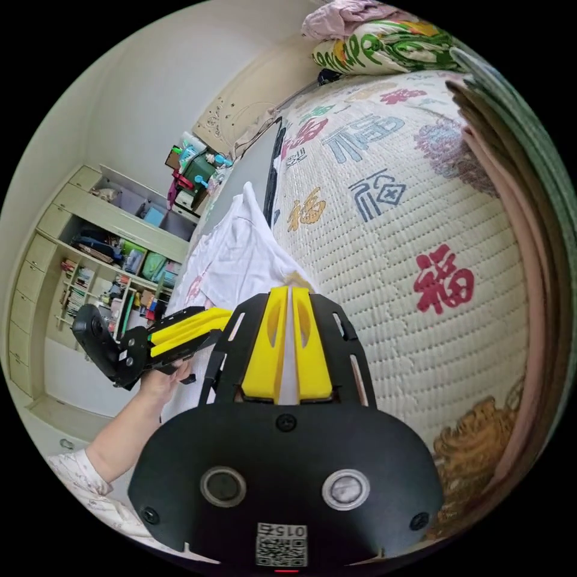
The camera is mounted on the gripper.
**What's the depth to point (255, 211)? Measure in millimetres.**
381 millimetres

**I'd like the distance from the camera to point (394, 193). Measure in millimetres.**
176 millimetres

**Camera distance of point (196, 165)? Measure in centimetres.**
180.7 centimetres

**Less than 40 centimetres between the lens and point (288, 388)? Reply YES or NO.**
YES

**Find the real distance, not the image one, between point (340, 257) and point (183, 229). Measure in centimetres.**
422.8 centimetres

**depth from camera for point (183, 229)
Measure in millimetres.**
3343 millimetres

